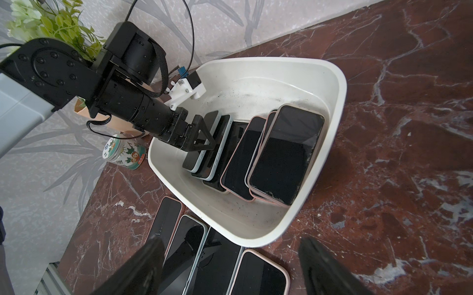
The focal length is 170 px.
gripper move toward the pink-cased phone at 281,268 (inches; count left and down and forward as positive):
(-2.8, 6.2, 3.0)
gripper lateral delta to the edge-on phone at 194,157 (inches; positive means left):
3.2
the edge-on phone at 194,157 distance from viewpoint (inches):
14.3
